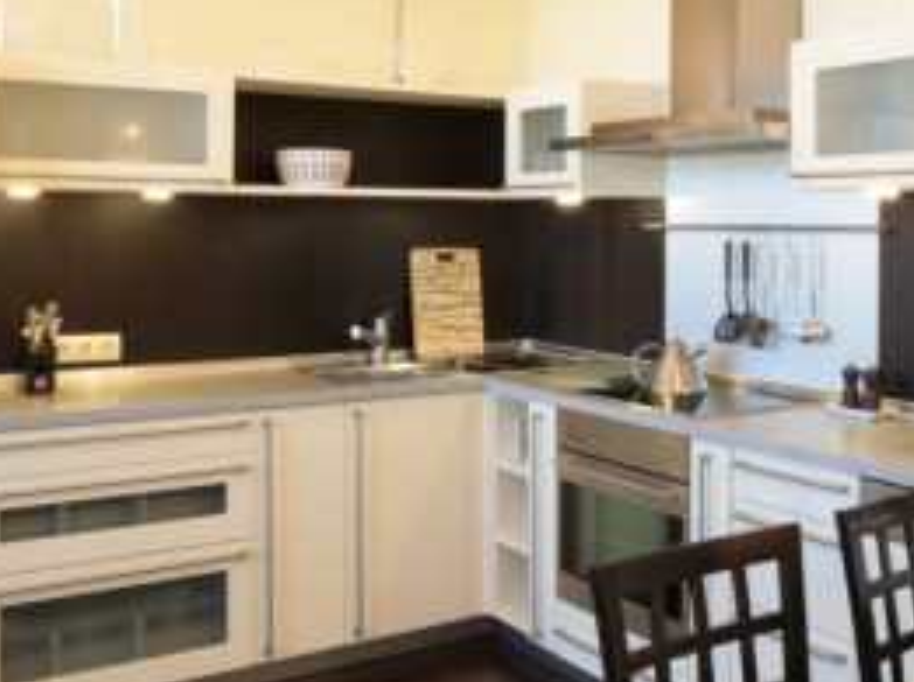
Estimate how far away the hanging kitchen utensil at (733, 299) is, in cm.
371.4
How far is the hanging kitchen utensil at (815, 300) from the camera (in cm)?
346.3
